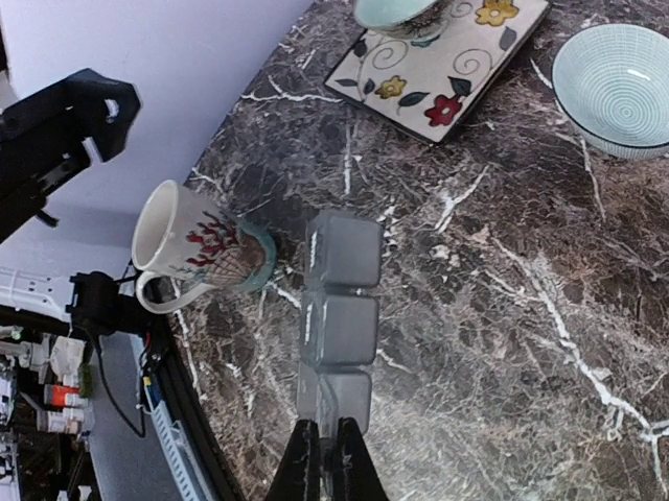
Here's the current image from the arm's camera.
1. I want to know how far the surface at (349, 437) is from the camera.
79 mm
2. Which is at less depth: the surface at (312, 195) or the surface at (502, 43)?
the surface at (502, 43)
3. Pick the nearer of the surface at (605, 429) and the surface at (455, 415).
the surface at (605, 429)
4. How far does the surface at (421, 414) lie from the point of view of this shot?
247 mm
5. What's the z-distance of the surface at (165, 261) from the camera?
305 mm
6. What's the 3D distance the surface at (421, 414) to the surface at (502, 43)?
337 mm
